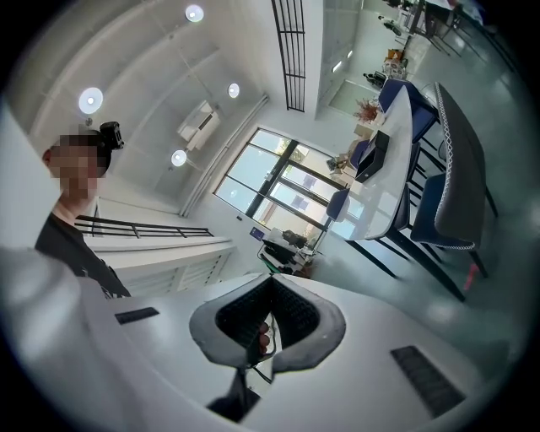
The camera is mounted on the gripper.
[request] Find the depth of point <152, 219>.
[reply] 272.6 cm
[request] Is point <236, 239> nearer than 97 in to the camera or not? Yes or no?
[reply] No
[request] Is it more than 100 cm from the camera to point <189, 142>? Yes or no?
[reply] Yes
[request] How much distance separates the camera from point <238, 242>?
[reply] 418.1 cm
